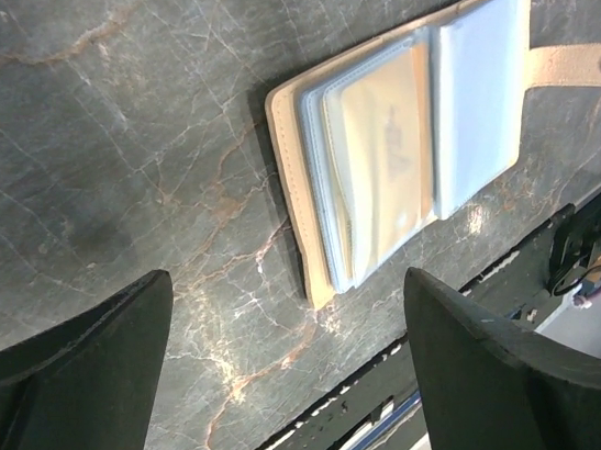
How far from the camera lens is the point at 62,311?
14.6 centimetres

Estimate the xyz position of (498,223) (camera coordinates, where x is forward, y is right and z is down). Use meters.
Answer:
(0.307, 0.127, -0.001)

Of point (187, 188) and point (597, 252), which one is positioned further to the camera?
point (597, 252)

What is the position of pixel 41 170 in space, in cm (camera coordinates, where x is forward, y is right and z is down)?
(12.7, -7.0, -1.5)

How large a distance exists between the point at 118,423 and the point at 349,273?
12.3 cm

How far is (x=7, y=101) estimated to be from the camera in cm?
11.6

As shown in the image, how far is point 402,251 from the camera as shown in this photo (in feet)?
0.82

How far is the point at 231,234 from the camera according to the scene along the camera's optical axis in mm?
176

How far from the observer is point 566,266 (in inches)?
15.18

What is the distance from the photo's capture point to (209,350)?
0.19m

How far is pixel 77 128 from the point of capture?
0.13 meters

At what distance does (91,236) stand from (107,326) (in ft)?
0.18

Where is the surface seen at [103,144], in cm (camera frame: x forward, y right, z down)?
(13.5, -5.7, -2.3)

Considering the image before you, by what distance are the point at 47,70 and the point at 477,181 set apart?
0.671 ft

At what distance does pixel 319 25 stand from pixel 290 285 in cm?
10.6

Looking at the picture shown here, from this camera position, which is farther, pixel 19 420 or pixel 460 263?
pixel 460 263

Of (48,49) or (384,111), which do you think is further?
(384,111)

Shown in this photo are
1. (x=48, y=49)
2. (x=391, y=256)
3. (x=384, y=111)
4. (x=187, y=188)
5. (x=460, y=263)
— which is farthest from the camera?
(x=460, y=263)

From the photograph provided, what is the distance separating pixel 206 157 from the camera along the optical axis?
0.16m

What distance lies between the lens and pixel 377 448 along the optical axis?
0.32 m

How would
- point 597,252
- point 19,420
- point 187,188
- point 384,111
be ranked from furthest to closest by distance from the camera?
point 597,252 → point 384,111 → point 187,188 → point 19,420

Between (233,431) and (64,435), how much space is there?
6.20 inches

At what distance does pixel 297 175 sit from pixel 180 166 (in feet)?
0.14
